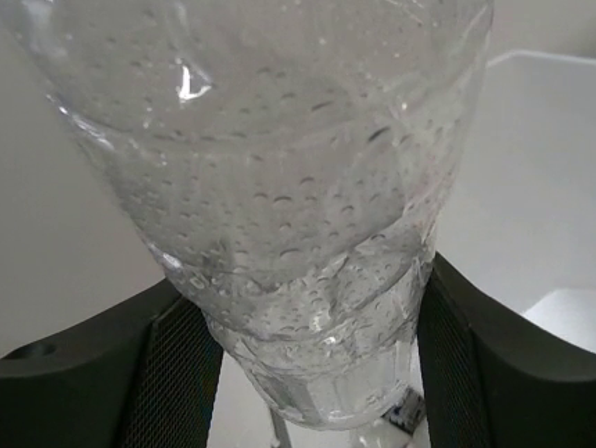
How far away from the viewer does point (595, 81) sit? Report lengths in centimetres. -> 29.8
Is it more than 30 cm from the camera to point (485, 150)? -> yes
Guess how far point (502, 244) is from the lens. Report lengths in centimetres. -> 42.8
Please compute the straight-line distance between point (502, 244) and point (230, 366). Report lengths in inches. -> 16.4
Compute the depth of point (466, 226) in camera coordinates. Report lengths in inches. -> 16.0
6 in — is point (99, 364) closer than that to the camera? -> yes
